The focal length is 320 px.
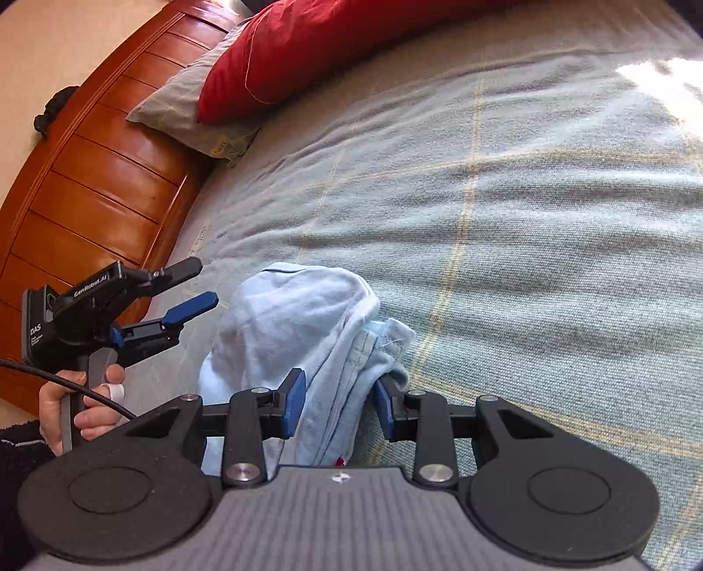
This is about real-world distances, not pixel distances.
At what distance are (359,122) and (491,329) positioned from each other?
0.985ft

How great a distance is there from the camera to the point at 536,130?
17.7 cm

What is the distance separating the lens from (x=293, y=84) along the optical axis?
0.531 metres

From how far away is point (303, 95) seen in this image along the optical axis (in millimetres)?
563

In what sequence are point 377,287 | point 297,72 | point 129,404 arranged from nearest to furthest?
point 377,287, point 297,72, point 129,404

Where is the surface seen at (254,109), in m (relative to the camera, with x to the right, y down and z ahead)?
(-0.194, -0.434, 0.633)

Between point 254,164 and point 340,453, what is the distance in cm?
56.0

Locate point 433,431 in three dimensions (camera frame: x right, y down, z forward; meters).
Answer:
(0.023, 0.032, 0.075)

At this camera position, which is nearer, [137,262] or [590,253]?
[590,253]

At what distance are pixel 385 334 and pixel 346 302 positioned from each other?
0.041m

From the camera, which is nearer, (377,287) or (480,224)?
(480,224)

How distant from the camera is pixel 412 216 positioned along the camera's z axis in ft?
0.743

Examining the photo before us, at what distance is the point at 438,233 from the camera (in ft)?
0.671

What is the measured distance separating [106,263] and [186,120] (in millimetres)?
431

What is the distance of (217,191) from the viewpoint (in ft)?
2.235

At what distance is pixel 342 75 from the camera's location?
463 millimetres

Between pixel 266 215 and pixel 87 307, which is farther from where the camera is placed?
pixel 266 215

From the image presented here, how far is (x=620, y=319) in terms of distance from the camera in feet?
0.354

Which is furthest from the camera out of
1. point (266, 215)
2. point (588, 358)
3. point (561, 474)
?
point (266, 215)

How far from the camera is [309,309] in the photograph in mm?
206

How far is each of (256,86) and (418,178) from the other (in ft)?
1.721

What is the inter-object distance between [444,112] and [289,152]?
0.904 ft

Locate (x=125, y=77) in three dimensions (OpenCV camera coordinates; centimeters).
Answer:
(-67.1, -69.9, 67.4)
